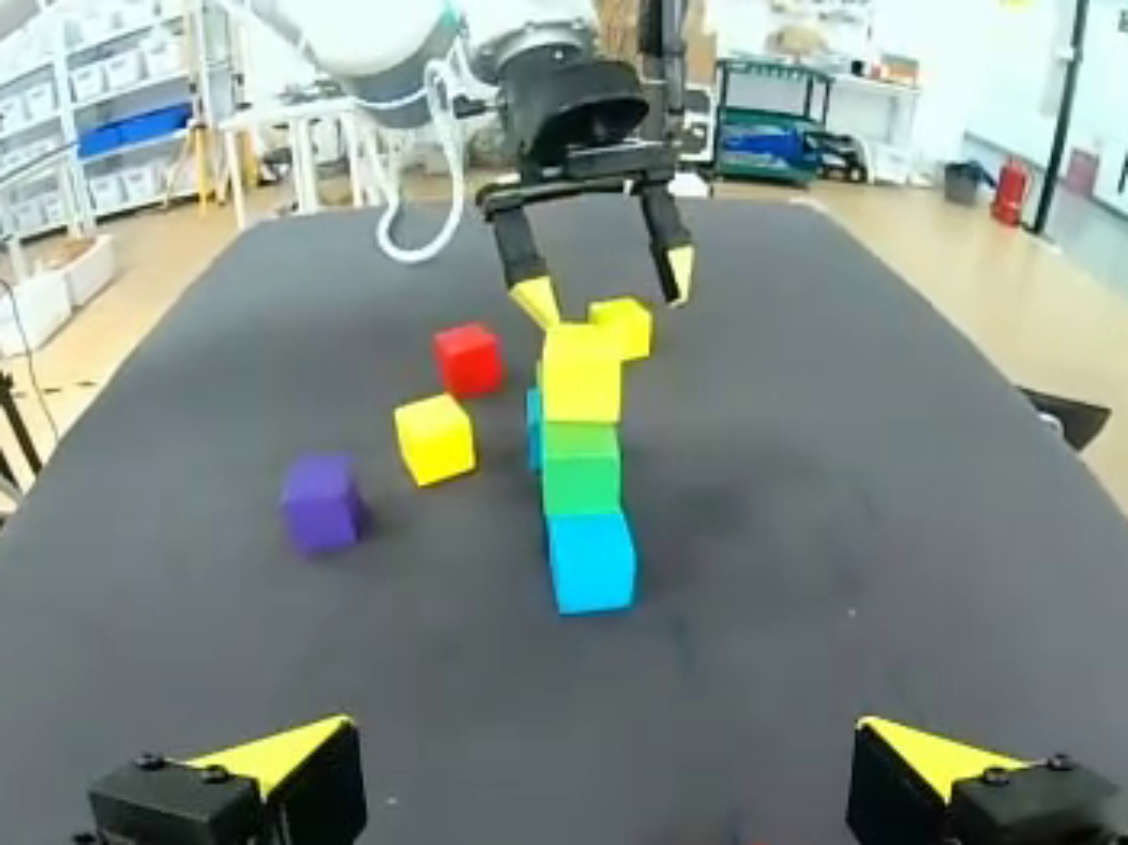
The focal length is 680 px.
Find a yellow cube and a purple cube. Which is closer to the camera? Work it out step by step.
Yellow cube: pixel (435, 432), depth: about 31.6 cm
Purple cube: pixel (322, 496), depth: about 27.2 cm
Depths: 27.2 < 31.6
Answer: purple cube
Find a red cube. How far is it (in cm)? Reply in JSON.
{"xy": [470, 355], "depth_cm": 38.0}
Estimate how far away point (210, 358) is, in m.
0.424
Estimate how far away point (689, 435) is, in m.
0.372
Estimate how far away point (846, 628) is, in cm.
27.2
